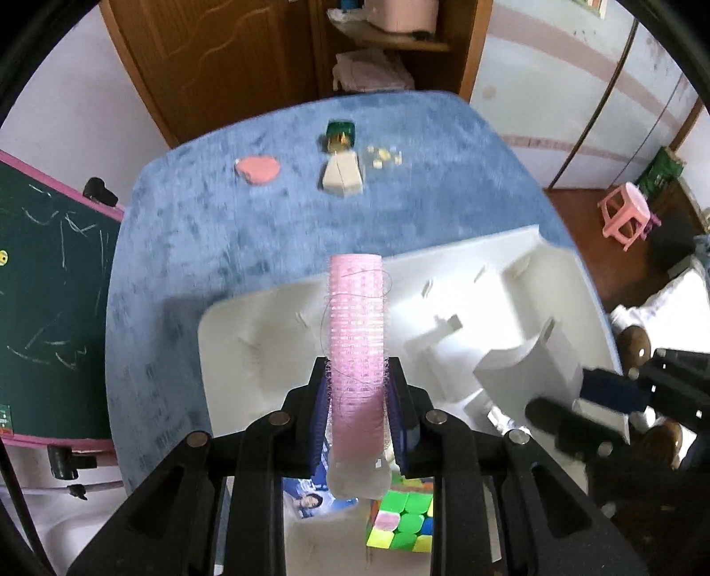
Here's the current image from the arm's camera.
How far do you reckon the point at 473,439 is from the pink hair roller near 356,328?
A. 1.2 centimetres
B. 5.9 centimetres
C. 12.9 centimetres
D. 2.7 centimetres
B
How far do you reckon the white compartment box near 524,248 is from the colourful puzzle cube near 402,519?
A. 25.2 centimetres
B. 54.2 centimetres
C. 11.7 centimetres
A
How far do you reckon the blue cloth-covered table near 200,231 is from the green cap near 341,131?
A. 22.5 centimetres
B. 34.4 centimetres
A
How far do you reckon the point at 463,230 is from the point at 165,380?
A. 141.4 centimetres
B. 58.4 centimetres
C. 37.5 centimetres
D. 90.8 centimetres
C
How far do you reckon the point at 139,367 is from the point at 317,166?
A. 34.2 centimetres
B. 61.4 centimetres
A
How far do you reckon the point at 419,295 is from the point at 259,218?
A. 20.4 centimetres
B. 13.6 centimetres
A
